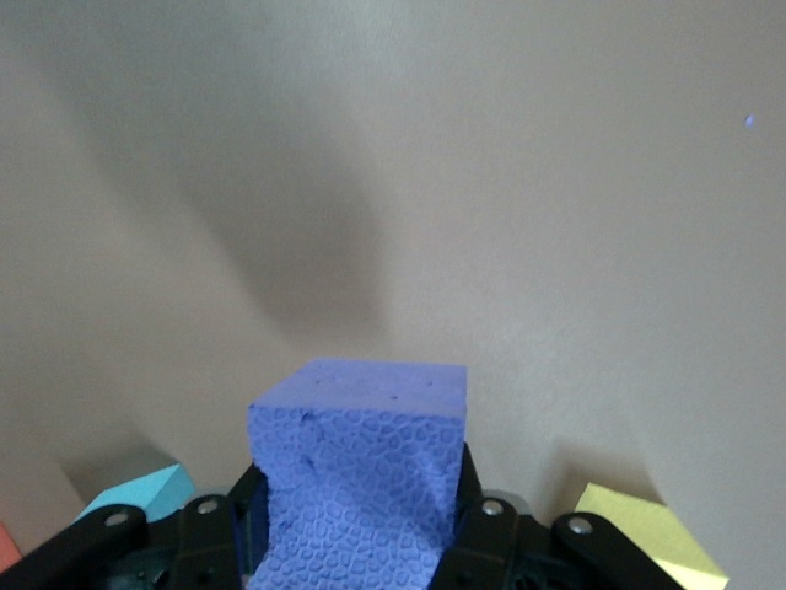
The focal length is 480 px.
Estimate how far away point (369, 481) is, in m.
0.125
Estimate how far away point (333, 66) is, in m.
0.255
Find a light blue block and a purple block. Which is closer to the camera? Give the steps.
Light blue block: pixel (160, 492), depth ≈ 27.8 cm
Purple block: pixel (356, 439), depth ≈ 12.4 cm
Comparison: 12.4 < 27.8
Answer: purple block
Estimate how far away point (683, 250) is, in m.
0.277
